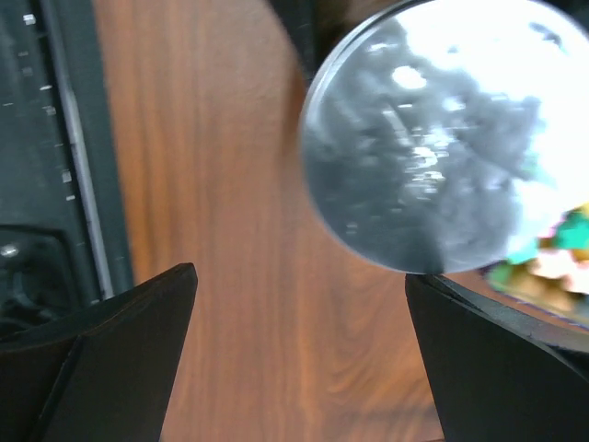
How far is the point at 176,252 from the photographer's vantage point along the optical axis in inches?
10.47

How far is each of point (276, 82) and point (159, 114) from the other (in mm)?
72

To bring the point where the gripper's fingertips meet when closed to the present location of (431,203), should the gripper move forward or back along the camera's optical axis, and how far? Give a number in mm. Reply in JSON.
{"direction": "back", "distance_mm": 38}

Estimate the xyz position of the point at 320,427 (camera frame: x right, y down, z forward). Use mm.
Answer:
(19, 208, 372)

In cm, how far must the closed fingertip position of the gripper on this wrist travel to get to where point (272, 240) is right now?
10.4

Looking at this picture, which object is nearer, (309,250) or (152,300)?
(152,300)

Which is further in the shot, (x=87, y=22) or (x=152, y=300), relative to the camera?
(x=87, y=22)

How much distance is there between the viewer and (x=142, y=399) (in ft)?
0.34

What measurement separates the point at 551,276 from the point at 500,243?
14.5 centimetres

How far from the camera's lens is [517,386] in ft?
0.23

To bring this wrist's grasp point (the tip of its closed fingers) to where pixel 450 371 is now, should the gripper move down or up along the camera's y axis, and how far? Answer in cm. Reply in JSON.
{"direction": "down", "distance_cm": 2.4}

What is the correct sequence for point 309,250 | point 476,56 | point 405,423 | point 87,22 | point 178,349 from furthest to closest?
point 405,423 > point 309,250 > point 87,22 > point 178,349 > point 476,56

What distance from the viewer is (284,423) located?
1.227ft

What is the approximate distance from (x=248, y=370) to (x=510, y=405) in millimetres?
292

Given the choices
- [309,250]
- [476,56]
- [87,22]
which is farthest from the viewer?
[309,250]

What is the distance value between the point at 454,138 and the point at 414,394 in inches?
11.63

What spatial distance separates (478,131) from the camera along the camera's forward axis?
99 millimetres

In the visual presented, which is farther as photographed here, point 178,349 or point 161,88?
point 161,88

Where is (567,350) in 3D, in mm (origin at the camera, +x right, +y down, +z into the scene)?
(47, 22, 63)

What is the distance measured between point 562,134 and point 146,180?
0.22m

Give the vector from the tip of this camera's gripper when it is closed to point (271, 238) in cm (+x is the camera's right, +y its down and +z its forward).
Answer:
(-2.0, -1.0, 10.1)

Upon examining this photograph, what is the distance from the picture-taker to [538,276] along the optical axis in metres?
0.23

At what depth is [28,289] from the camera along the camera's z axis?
0.28 m

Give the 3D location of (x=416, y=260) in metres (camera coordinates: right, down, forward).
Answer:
(0.039, 0.011, 0.122)

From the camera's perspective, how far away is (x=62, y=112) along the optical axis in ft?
0.72

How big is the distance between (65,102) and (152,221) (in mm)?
89

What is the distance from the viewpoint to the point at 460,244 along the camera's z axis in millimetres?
118
